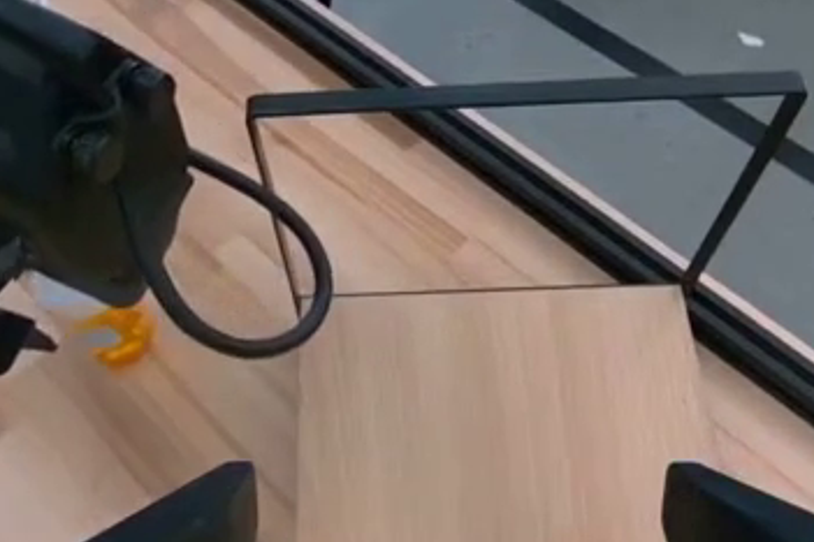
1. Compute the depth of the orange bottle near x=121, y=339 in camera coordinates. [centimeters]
43.0
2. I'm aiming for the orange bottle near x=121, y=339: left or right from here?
left
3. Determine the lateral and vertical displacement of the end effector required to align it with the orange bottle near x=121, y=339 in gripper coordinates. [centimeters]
16.9 to the left and 8.4 down
